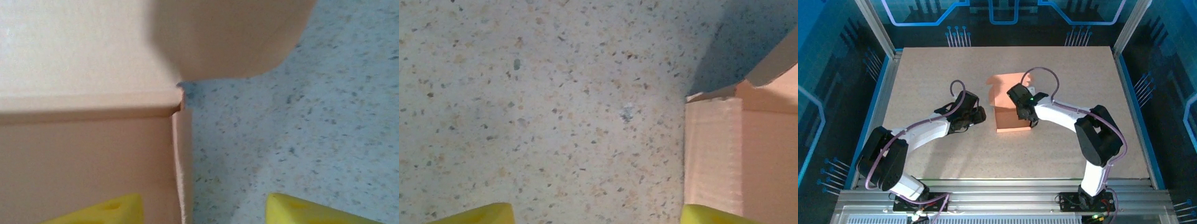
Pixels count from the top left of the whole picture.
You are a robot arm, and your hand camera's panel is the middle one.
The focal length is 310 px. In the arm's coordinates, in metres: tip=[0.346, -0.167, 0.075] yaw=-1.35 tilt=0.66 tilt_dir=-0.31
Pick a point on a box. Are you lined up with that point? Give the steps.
Box: at (781, 162)
Spot straight below the gripper: (549, 186)
Offset right in the picture ≈ 0.157 m
Offset up in the picture ≈ 0.007 m
Picture right, in the arm's axes = (cos(yaw), sin(yaw)) = (cos(-1.35), sin(-1.35)) = (0.219, -0.976)
Picture up, in the arm's axes = (-sin(yaw), cos(yaw)) = (0.976, 0.219)
Move = offset right · picture right + offset up · picture up = 0.157 · (0.219, -0.976) + 0.007 · (0.976, 0.219) = (0.041, -0.152) m
Goal = tip + move = (0.346, -0.167) + (0.041, -0.152) = (0.387, -0.319) m
Distance to move = √(0.041² + (-0.152)²) = 0.157 m
Lined up (within 0.02 m)? 0.157 ≥ 0.02, so no
